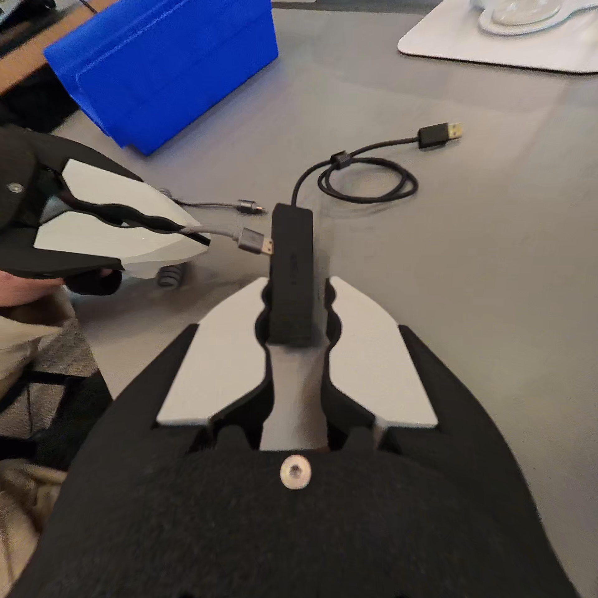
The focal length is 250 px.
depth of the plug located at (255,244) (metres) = 0.164
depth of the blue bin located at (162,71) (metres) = 0.313
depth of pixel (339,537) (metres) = 0.041
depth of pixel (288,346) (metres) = 0.188
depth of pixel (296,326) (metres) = 0.152
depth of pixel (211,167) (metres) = 0.313
